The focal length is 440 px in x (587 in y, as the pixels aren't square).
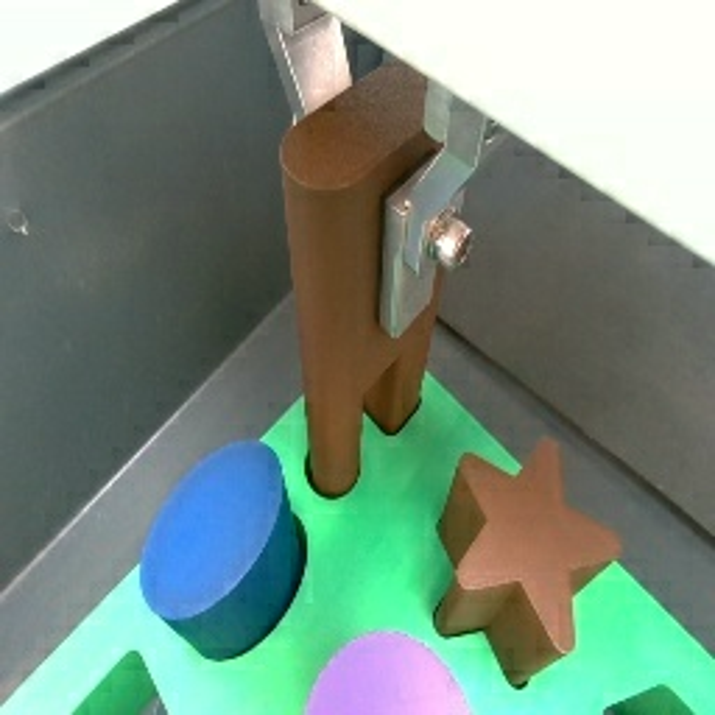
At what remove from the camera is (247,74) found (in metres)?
0.249

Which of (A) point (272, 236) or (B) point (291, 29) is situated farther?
(A) point (272, 236)

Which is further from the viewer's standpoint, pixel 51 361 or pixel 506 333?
pixel 506 333

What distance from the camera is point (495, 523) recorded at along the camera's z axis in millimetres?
139

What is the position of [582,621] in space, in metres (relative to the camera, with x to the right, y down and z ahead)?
(0.093, 0.079, 0.172)

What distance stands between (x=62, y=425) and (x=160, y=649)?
0.113 m

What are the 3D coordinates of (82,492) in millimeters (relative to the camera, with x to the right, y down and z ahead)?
(-150, 57, 242)

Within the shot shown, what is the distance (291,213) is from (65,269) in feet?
0.522

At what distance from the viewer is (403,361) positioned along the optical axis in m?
0.175

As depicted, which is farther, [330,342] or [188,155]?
[188,155]

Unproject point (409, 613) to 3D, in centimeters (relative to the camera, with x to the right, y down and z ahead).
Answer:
(2.4, 7.6, 17.2)

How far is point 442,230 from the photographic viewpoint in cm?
11.4

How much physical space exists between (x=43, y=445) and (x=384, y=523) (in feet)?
0.579

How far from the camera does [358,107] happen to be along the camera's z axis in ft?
0.374

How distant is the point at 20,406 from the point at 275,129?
7.10 inches

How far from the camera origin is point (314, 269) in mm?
114

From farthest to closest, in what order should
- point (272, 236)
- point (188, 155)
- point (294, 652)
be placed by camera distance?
point (272, 236) > point (188, 155) > point (294, 652)

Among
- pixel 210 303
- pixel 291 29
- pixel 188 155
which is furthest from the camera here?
pixel 210 303

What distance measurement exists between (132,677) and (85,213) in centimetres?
15.9

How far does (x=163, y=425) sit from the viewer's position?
26.9cm

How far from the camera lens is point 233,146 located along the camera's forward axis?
0.839ft

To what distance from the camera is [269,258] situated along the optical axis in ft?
0.979

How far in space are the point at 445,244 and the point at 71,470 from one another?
0.738 ft
